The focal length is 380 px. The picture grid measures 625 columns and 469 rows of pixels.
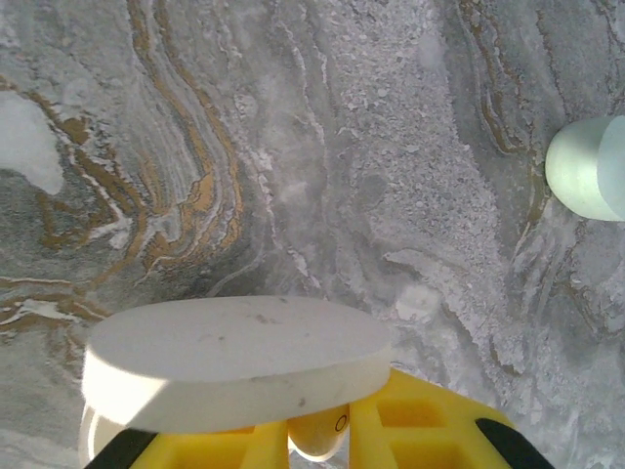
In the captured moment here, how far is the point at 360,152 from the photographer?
125 millimetres

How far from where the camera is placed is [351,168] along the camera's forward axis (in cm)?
12.4

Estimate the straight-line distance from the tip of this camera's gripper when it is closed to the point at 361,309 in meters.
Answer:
0.045

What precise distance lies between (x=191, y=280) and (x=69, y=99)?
0.051 metres

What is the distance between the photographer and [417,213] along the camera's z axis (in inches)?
5.60

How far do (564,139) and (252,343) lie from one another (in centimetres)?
17.4

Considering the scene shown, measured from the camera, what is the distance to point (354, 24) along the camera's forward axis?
0.386ft

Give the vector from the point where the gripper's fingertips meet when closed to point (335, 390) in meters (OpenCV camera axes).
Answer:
(0.003, -0.009, -0.029)

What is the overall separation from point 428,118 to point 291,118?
0.056 meters

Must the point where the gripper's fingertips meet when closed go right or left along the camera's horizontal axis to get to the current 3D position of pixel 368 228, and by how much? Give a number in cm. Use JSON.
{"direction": "right", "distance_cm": 1.8}

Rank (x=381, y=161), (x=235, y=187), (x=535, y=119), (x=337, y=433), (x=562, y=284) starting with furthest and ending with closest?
(x=562, y=284), (x=535, y=119), (x=381, y=161), (x=235, y=187), (x=337, y=433)

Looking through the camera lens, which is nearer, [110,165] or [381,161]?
[110,165]

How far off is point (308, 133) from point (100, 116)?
0.180 ft

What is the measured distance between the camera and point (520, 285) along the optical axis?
0.184 meters

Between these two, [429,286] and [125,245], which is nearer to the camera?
[125,245]

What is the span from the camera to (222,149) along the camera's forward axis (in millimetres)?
102

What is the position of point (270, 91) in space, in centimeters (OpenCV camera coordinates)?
(-1.2, -4.0, 10.6)

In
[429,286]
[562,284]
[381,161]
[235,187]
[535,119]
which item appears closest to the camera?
[235,187]

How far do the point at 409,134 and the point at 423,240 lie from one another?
0.132ft

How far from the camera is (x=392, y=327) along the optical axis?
0.143 m

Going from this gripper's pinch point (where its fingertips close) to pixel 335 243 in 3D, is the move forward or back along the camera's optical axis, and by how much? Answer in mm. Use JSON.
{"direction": "forward", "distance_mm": 32}

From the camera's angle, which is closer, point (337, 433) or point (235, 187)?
point (337, 433)

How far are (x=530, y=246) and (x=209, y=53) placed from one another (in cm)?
16.8

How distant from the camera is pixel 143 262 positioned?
9.5 cm

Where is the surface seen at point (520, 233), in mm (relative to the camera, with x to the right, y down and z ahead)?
(97, -1, 179)

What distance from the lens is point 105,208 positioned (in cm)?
8.9

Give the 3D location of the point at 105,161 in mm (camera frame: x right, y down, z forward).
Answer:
(-48, -17, 88)
